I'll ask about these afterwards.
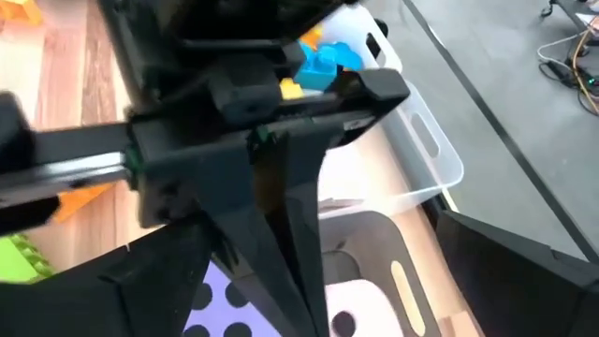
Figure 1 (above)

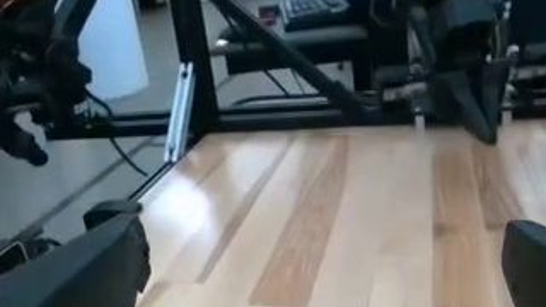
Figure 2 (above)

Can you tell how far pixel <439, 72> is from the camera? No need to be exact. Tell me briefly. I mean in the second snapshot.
About 540 millimetres from the camera.
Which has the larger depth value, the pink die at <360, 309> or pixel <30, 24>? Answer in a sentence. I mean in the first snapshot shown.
Pixel <30, 24> is further away.
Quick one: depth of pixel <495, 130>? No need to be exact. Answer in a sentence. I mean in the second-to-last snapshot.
I'd estimate 1729 millimetres.
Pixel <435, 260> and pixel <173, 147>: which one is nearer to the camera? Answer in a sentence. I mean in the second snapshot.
That's pixel <435, 260>.
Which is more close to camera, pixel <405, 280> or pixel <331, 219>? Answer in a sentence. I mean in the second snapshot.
Pixel <405, 280> sits closer.
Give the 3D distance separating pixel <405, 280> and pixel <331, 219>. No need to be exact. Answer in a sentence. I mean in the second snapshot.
My estimate is 119 millimetres.
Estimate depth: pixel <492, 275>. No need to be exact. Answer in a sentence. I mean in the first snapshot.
Pixel <492, 275> sits about 80 millimetres away.
